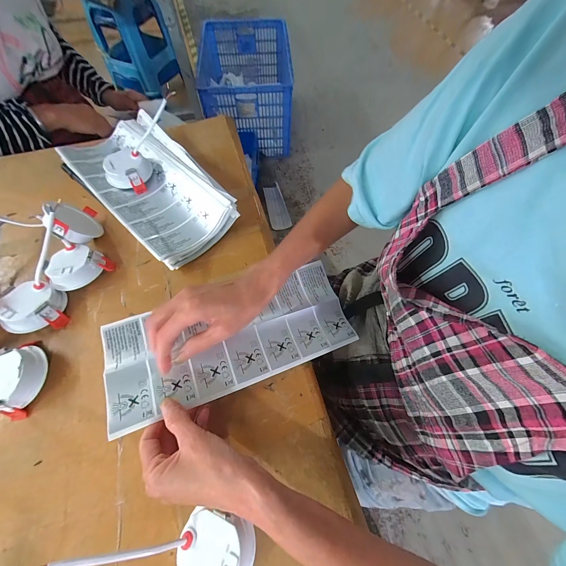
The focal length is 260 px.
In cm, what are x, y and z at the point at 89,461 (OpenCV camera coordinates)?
(-21.1, 19.5, 28.2)

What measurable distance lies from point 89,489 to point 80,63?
1054 millimetres

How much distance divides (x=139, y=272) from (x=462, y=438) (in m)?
0.420

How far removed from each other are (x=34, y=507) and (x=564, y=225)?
510 millimetres

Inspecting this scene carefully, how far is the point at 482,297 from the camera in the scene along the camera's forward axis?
0.667 ft

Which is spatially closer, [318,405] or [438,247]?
[438,247]

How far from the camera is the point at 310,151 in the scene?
1702 millimetres

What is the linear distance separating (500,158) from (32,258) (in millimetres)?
593

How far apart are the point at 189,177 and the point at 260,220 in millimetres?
132

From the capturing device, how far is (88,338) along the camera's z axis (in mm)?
337

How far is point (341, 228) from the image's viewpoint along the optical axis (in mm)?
352

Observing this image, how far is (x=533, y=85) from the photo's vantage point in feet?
0.509

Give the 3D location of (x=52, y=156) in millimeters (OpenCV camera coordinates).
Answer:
(-428, -235, 480)

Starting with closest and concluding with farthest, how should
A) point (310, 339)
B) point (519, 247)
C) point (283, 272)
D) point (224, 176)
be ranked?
point (519, 247), point (283, 272), point (310, 339), point (224, 176)

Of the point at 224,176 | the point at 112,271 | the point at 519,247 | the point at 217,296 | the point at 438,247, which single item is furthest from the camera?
the point at 224,176

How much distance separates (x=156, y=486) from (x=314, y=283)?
0.278m

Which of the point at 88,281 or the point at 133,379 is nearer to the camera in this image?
the point at 133,379

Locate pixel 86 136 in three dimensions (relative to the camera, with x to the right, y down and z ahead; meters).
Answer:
(-0.497, -0.370, 0.654)

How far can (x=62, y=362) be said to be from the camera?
325mm

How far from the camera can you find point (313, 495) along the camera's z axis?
0.265 metres

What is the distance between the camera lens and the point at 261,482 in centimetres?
21.0

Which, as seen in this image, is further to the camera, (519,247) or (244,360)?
(244,360)

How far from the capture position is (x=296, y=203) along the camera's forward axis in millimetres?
1498
